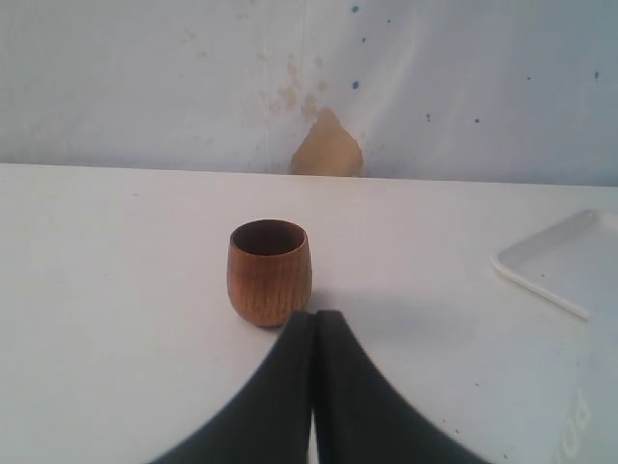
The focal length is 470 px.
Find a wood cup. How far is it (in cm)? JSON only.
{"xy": [268, 272], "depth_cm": 37.5}
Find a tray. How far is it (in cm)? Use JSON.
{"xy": [566, 261], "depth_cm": 51.6}
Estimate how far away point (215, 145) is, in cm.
71.1
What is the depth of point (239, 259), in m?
0.382
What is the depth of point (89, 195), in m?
0.627
